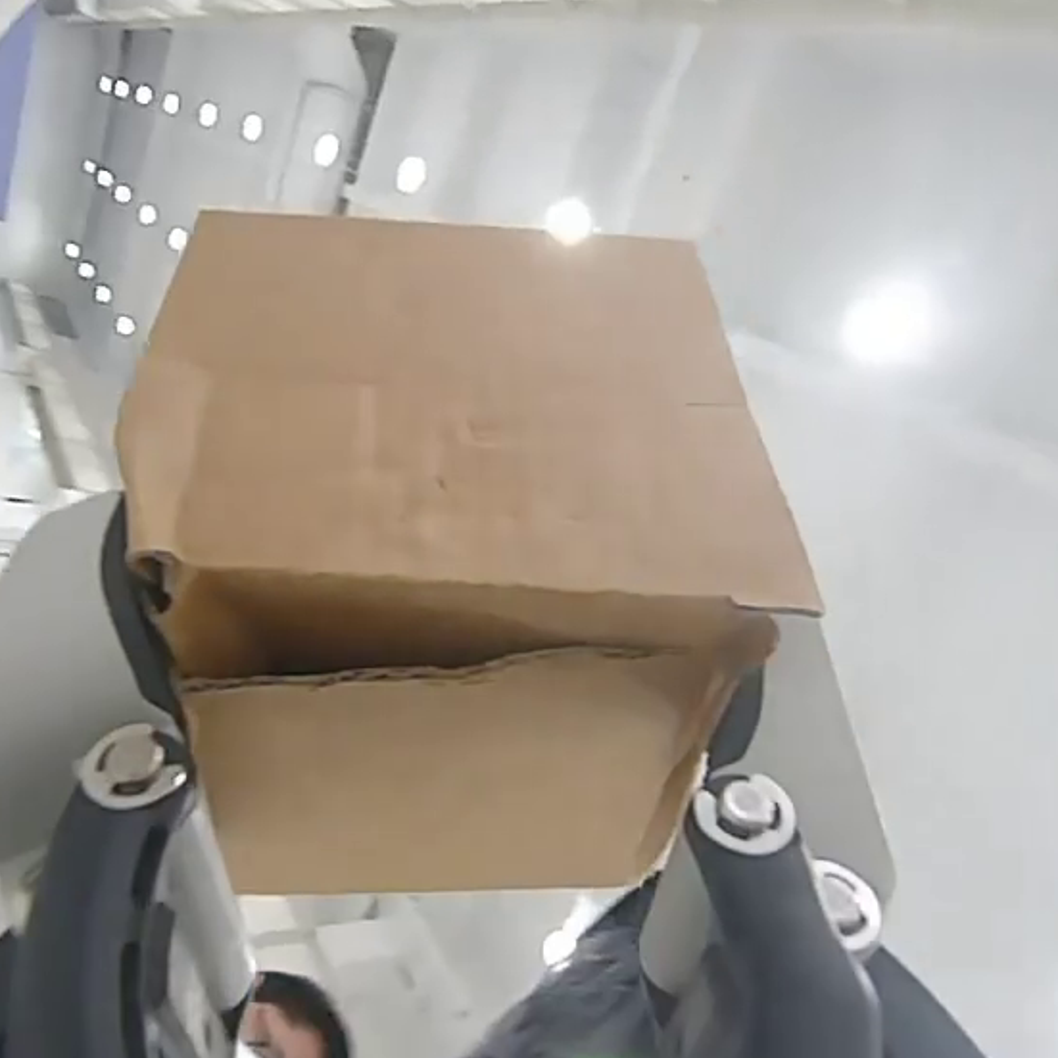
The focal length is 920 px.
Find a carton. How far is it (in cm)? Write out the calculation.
Pixel: (452, 515)
Edges: (127, 555), (803, 544)
Apparent size = √((803 - 127)² + (555 - 544)²) = 676 px
Real size ≈ 7.4 cm
Distance = focal length · real size / apparent size = 920 · 7.4 / 676 = 10.1 cm
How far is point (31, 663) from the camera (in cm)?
9.6
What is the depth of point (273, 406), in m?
0.109
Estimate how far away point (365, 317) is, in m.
0.121
